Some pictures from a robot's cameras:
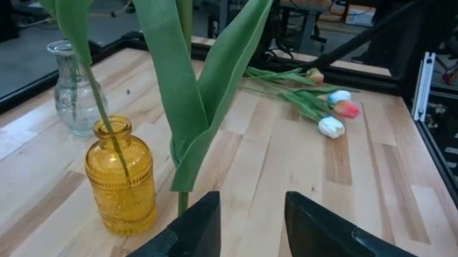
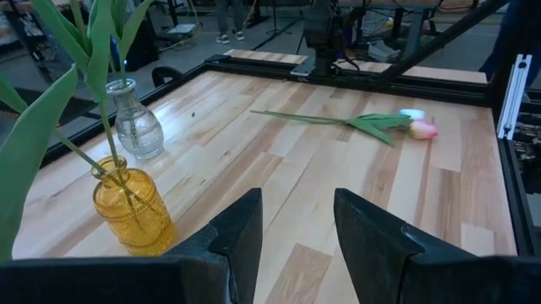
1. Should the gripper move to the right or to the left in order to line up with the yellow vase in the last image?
left
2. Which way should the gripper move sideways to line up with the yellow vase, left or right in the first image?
left
